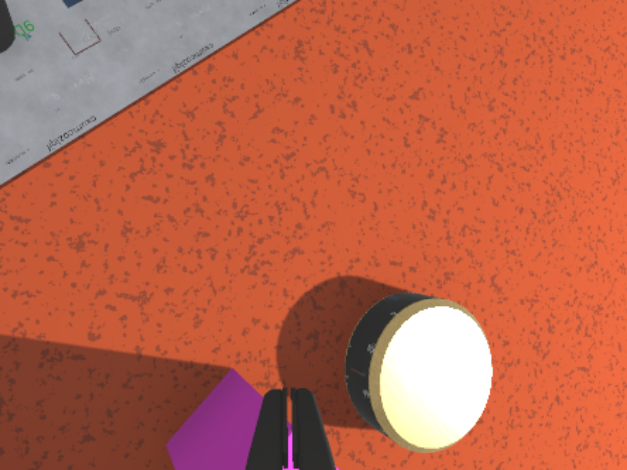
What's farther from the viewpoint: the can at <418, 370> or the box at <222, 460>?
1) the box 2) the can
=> 2) the can
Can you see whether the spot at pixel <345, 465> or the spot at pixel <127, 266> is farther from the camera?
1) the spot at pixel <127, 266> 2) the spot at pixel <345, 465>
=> 2) the spot at pixel <345, 465>
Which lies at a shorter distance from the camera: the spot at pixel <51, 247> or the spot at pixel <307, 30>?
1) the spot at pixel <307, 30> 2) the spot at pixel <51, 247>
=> 2) the spot at pixel <51, 247>
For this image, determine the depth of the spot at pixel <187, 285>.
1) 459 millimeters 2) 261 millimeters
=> 2) 261 millimeters
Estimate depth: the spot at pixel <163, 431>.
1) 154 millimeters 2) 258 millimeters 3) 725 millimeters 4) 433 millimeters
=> 2) 258 millimeters
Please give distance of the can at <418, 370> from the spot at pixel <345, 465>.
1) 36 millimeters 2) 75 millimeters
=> 2) 75 millimeters
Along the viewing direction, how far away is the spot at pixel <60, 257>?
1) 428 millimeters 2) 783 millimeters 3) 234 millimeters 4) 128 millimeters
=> 3) 234 millimeters
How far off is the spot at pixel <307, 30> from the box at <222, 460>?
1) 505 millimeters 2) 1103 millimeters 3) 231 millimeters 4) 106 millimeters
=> 3) 231 millimeters
